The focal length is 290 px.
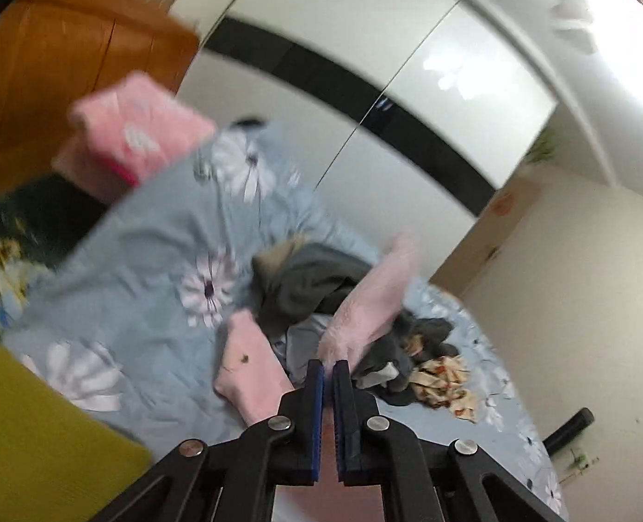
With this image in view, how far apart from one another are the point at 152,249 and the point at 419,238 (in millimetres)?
1729

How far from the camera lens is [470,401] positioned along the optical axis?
68.8cm

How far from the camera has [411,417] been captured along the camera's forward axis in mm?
545

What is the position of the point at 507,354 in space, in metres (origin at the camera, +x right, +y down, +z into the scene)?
(1.707, 0.815, 2.088)

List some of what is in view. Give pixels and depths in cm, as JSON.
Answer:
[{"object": "bed", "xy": [143, 253], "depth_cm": 39.4}]

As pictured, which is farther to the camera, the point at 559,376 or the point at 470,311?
the point at 470,311

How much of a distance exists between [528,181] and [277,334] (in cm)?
358.8

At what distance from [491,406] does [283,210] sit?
939 mm

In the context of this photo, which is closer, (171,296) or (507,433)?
(171,296)

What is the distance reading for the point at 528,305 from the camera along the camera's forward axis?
2126 mm

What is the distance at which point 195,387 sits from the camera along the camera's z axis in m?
0.35

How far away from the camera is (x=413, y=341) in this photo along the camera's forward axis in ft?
2.11

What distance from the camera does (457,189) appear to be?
5.558 ft

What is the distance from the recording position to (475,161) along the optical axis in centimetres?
160.1

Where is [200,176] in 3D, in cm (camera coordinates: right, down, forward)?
(-21.1, -15.3, 45.4)

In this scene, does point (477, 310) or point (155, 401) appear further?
point (477, 310)

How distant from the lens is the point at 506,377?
1054mm

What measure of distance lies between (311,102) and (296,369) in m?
1.48
